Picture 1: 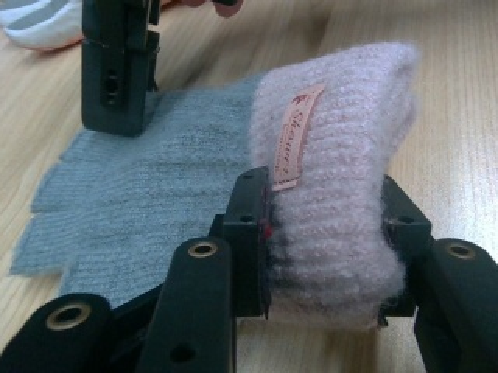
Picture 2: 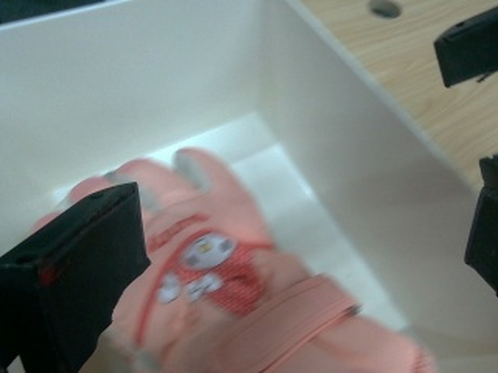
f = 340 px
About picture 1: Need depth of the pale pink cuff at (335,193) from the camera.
~3.2 inches.
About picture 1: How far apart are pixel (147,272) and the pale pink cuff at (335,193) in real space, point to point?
~2.5 inches.
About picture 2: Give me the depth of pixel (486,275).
~3.2 inches.
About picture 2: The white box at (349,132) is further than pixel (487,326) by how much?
~1.9 inches.
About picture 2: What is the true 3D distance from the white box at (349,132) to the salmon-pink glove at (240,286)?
~5.4 inches.
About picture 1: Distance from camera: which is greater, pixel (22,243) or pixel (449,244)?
Pixel (22,243).
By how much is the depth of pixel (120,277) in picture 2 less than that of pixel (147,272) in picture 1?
1.1 inches.
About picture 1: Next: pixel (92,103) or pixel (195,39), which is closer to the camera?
Pixel (92,103).
